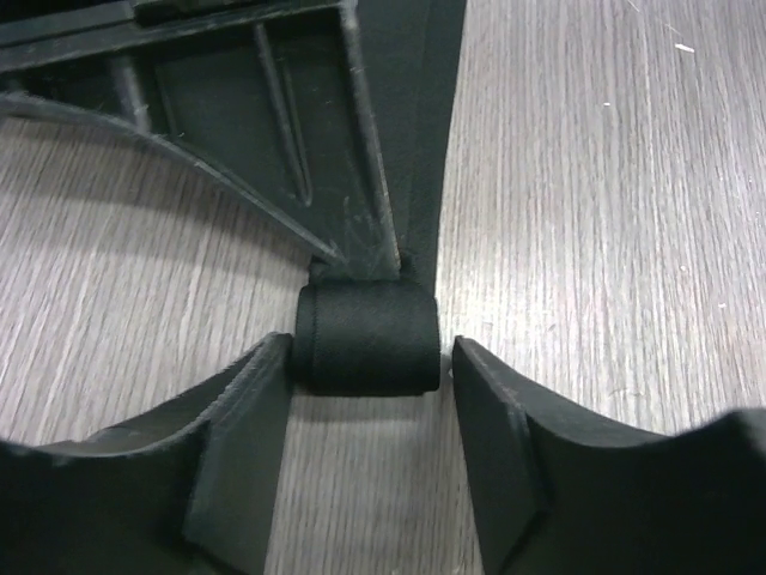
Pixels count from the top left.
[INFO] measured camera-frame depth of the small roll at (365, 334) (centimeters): 13
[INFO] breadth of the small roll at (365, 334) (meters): 0.04
